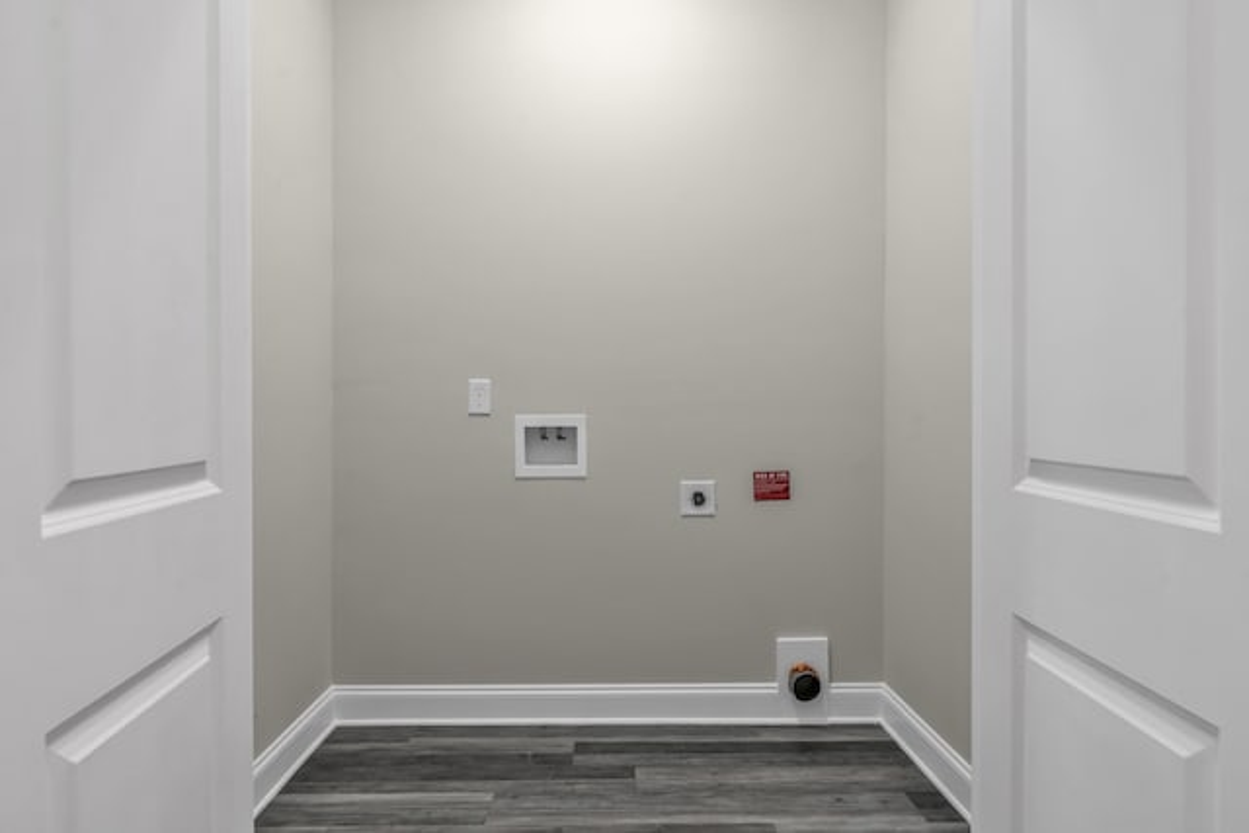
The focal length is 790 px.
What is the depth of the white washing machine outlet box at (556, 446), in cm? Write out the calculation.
Opposite edges: (514, 446), (587, 446)
Actual size ≈ 22.9 cm
Size in the image = 587 - 514 = 73 px
Distance from the camera = focal length * actual size / size in the image = 790 * 22.9 / 73 = 247.8 cm
